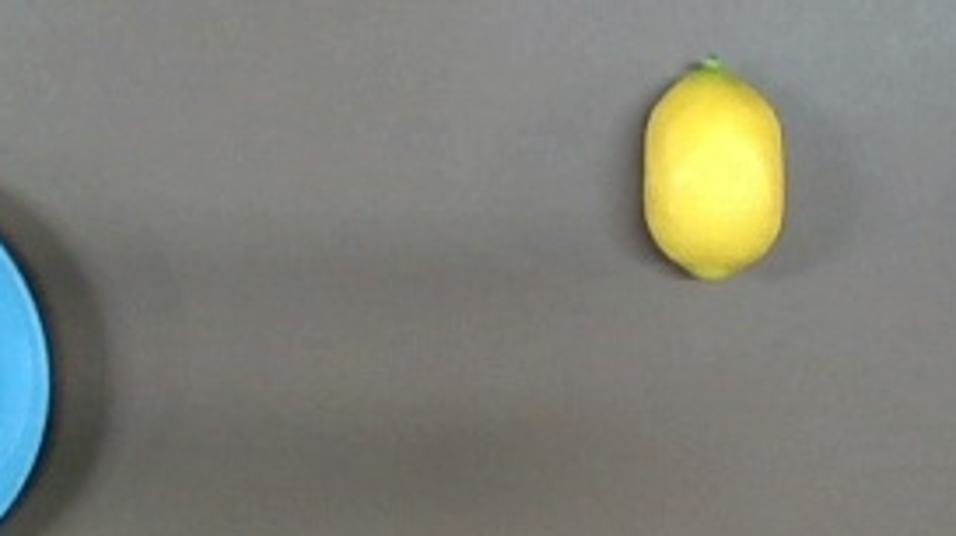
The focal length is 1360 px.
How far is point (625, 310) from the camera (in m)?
0.62
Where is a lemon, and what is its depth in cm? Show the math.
Location: (716, 190)
Opposite edges: (714, 61), (714, 278)
Apparent size = 278 - 61 = 217 px
Real size ≈ 9.1 cm
Distance = focal length * real size / apparent size = 1360 * 9.1 / 217 = 57.0 cm
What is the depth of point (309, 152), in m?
0.61
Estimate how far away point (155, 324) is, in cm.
62.2
